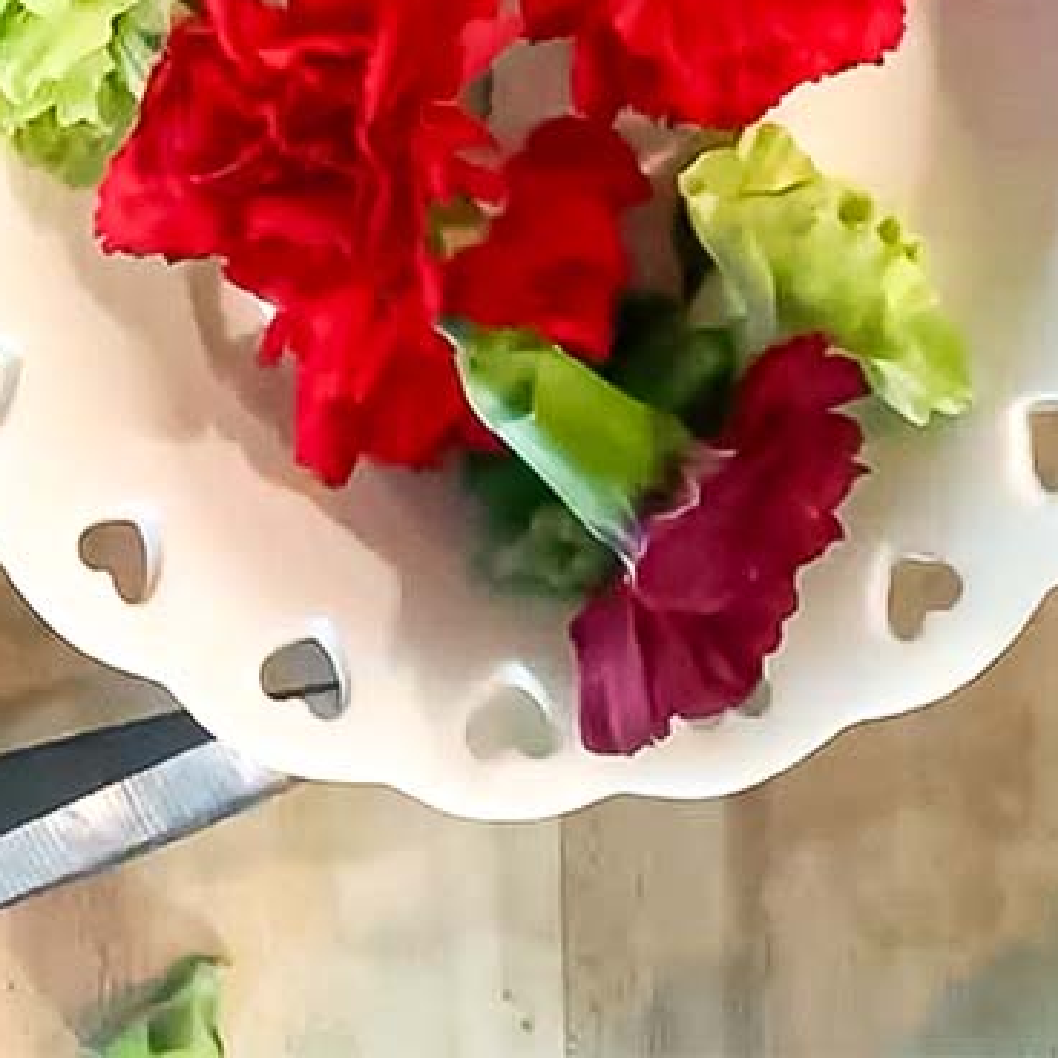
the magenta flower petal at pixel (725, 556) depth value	549 mm
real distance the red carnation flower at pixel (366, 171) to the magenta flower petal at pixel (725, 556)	53 mm
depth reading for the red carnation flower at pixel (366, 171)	556 mm
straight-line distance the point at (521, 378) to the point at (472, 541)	37 mm
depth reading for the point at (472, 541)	587 mm
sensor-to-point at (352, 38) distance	554 mm
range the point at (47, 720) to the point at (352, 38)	87 mm
